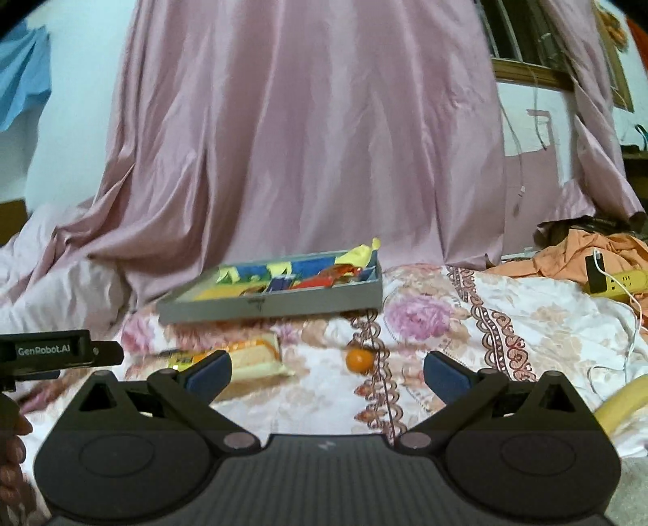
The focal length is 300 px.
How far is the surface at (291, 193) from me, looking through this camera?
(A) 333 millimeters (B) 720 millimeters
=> (B) 720 millimeters
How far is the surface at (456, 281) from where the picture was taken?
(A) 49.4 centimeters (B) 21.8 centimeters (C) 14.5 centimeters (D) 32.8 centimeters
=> (A) 49.4 centimeters
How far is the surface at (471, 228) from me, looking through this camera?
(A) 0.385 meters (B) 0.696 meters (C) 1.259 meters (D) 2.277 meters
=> (B) 0.696 meters
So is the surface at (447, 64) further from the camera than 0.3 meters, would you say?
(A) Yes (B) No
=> (A) Yes
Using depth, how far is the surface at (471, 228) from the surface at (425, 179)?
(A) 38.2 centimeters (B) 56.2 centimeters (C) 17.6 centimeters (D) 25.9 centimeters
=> (C) 17.6 centimeters
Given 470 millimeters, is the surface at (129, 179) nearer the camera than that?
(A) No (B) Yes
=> (A) No
